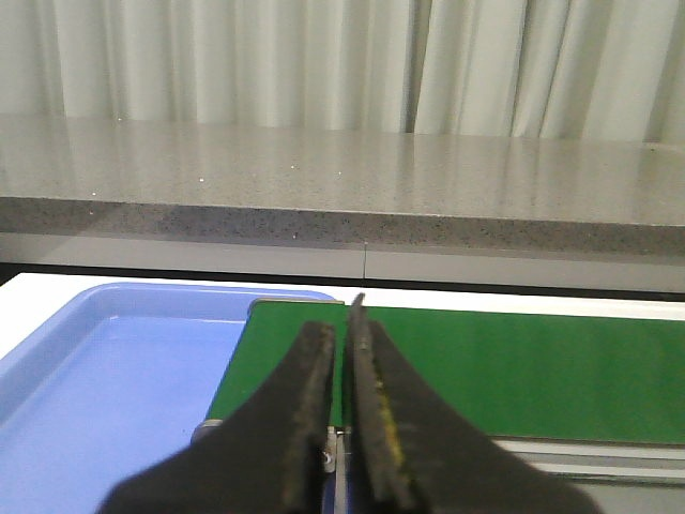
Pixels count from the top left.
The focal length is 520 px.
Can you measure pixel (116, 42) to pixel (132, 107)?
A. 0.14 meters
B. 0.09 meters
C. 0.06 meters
A. 0.14 meters
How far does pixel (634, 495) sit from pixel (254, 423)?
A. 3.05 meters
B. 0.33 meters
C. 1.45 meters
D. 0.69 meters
B. 0.33 meters
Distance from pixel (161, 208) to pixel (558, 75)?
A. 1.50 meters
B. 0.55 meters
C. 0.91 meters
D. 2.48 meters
C. 0.91 meters
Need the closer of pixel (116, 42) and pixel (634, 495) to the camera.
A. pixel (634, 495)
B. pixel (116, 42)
A. pixel (634, 495)
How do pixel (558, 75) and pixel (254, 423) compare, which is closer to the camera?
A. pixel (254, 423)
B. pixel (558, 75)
A. pixel (254, 423)
